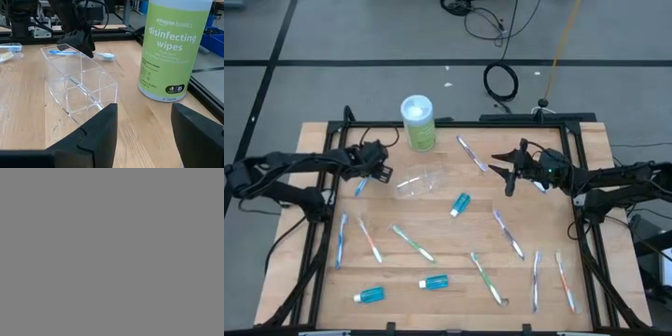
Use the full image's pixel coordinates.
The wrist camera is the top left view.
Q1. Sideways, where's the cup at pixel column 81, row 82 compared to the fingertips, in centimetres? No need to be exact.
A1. left 11

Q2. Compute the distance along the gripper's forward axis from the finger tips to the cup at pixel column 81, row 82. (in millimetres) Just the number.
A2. 298

